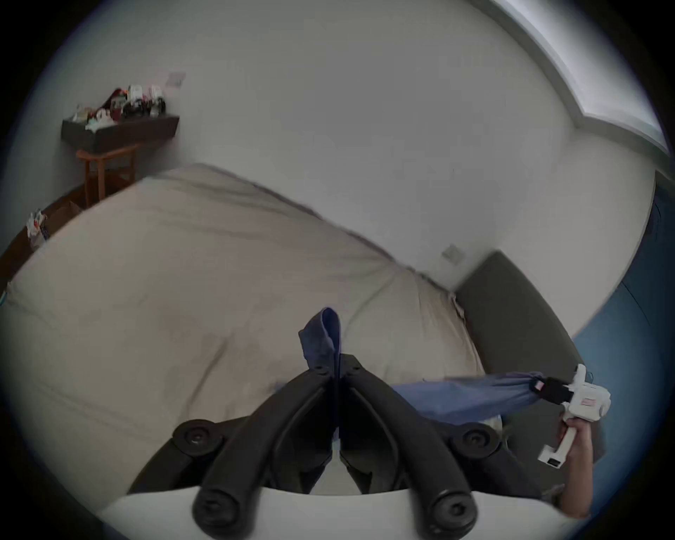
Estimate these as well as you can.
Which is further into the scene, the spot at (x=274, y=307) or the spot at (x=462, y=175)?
For the spot at (x=274, y=307) versus the spot at (x=462, y=175), the deeper object is the spot at (x=462, y=175).
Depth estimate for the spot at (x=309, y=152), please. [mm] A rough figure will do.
In camera coordinates, the spot at (x=309, y=152) has a depth of 908 millimeters.
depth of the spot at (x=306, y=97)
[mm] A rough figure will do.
From the lens, the spot at (x=306, y=97) is about 730 millimeters away.
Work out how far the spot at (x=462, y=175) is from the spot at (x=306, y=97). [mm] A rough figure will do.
The distance of the spot at (x=462, y=175) from the spot at (x=306, y=97) is about 924 millimeters.
